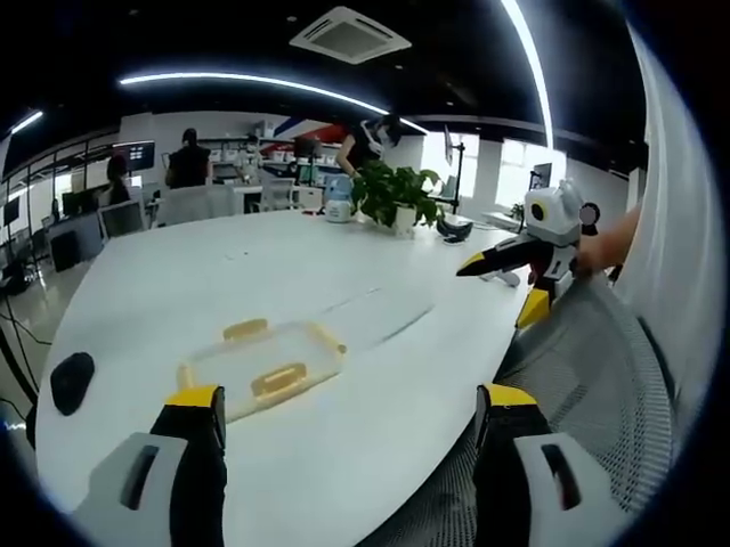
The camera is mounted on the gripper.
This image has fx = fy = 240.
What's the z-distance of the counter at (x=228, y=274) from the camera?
about 461 millimeters

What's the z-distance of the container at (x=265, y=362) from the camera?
about 257 millimeters

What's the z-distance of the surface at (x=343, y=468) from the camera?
about 153 millimeters

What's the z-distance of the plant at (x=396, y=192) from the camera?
about 828 millimeters

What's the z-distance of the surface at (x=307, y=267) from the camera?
about 541 millimeters

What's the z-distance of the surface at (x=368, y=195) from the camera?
about 907 millimeters

